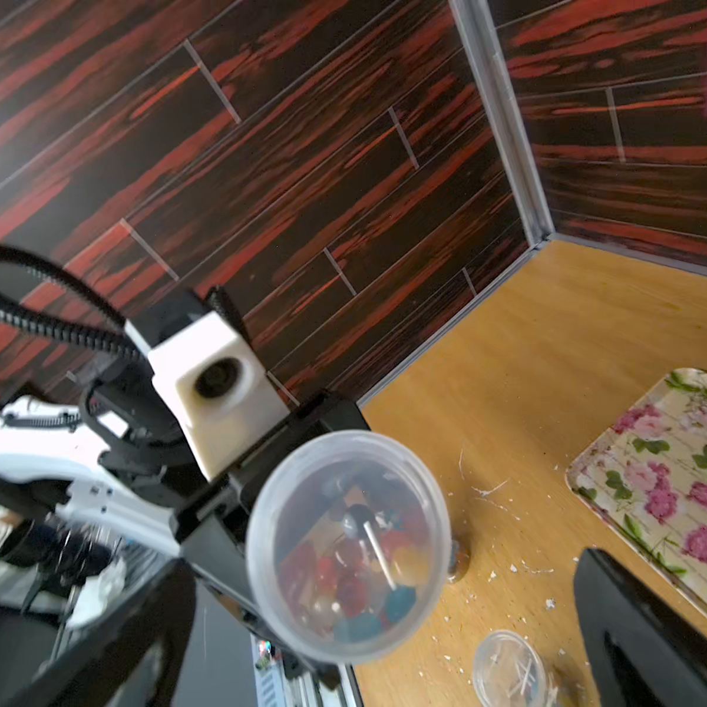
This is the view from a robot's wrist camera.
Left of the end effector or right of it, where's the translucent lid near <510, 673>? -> Right, I think.
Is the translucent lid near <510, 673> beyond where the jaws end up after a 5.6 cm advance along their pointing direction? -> Yes.
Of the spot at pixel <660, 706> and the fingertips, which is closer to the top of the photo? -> The fingertips are nearer the top of the photo than the spot at pixel <660, 706>.
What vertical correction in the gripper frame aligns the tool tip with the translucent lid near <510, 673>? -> Move 26.3 cm down.
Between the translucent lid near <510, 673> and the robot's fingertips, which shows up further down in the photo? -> In the photo, the translucent lid near <510, 673> appears further down.
